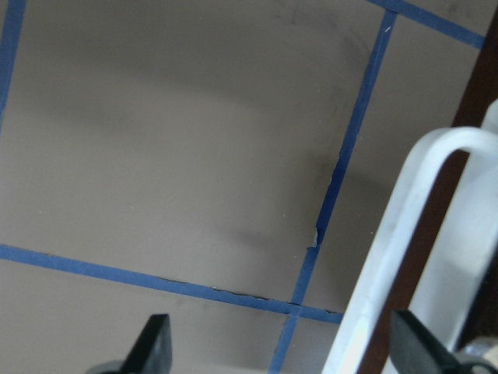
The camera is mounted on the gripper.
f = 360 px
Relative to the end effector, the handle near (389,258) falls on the right.
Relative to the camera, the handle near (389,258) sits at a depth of 133 mm.
